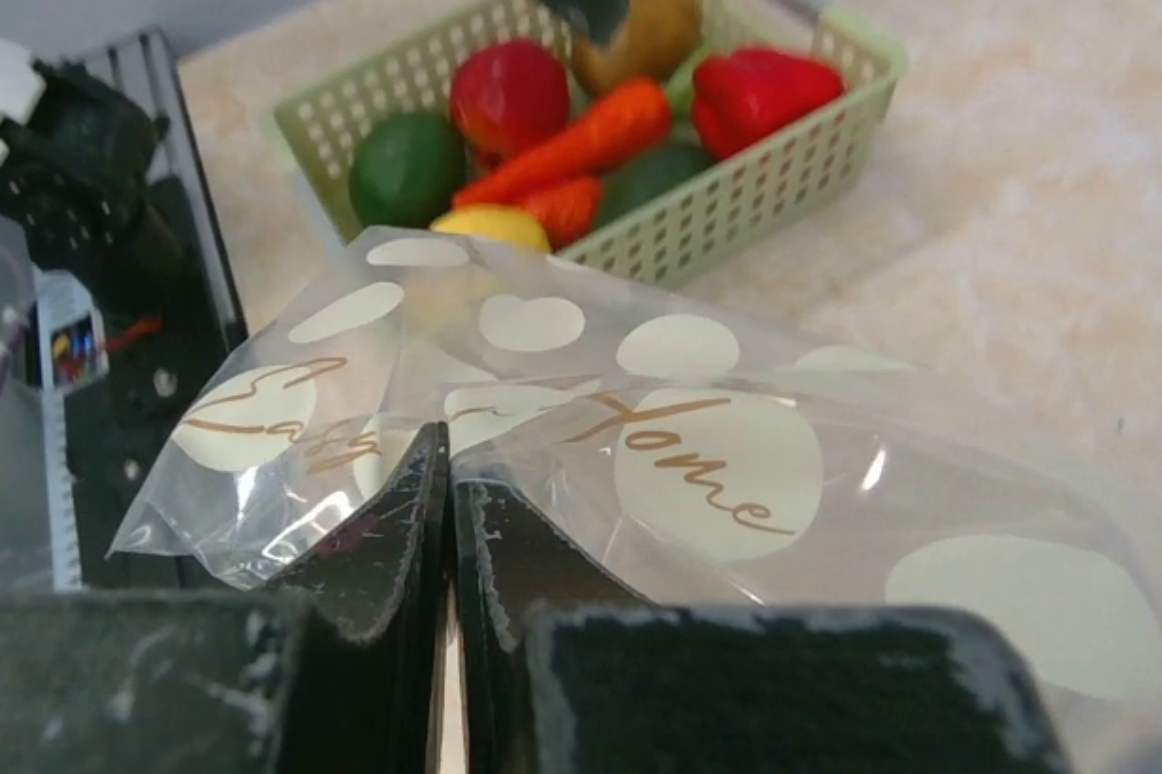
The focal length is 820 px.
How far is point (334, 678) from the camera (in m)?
0.04
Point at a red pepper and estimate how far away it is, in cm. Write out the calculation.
Pixel: (759, 85)
Edges: (692, 122), (808, 59)
Size in pixels = sqrt((808 - 692)^2 + (122 - 59)^2) = 132 px
Physical size ≈ 6.8 cm
Distance = focal length * physical size / size in pixels = 820 * 6.8 / 132 = 42.2 cm
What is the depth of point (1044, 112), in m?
0.46
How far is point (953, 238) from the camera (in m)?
0.43
